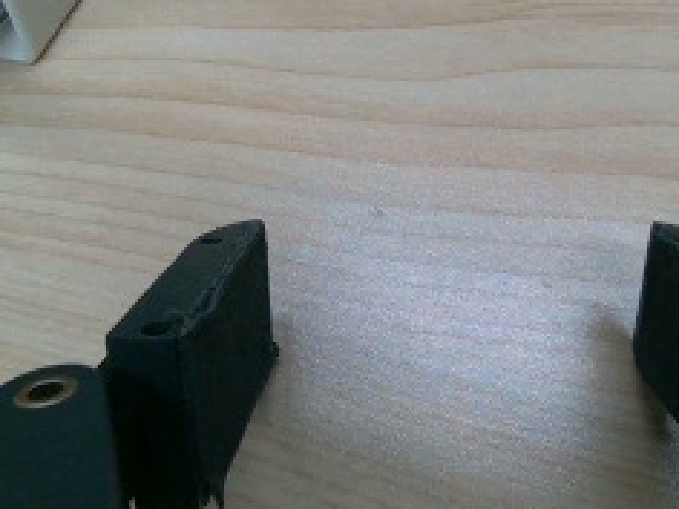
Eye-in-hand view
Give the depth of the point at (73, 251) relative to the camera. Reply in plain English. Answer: Seen from the camera, the point at (73, 251) lies at a depth of 121 millimetres.
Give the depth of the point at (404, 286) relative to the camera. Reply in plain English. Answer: Seen from the camera, the point at (404, 286) lies at a depth of 112 millimetres.
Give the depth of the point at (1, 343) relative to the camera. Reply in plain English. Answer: Seen from the camera, the point at (1, 343) lies at a depth of 114 millimetres.
